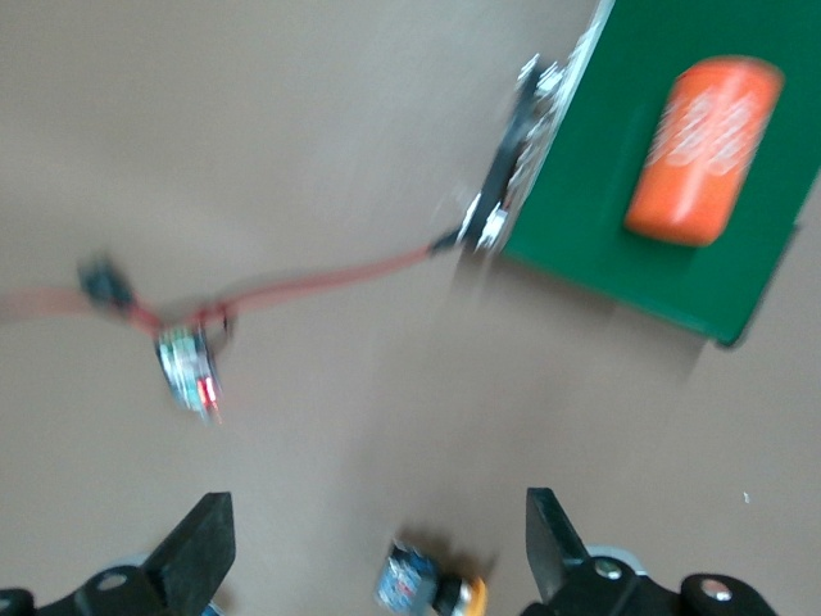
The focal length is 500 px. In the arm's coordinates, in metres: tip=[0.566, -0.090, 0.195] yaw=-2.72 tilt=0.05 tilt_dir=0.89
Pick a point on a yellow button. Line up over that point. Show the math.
Yellow button: pixel (436, 592)
Spot straight below the gripper: (413, 366)
Gap right in the picture ≈ 0.015 m
Gap up in the picture ≈ -0.165 m
Picture right, in the arm's axes = (cos(yaw), sin(yaw)) = (cos(-2.72), sin(-2.72)) = (-0.912, -0.409)
Picture up, in the arm's axes = (-sin(yaw), cos(yaw)) = (0.409, -0.912)
Move = gap right × picture right + gap up × picture up = 0.015 × (-0.912, -0.409) + (-0.165) × (0.409, -0.912) = (-0.081, 0.144) m
Goal = tip + move = (0.566, -0.090) + (-0.081, 0.144) = (0.485, 0.054) m
Length of the move = √((-0.081)² + 0.144²) = 0.165 m
Lined up already (within 0.02 m)? 0.165 ≥ 0.02, so no
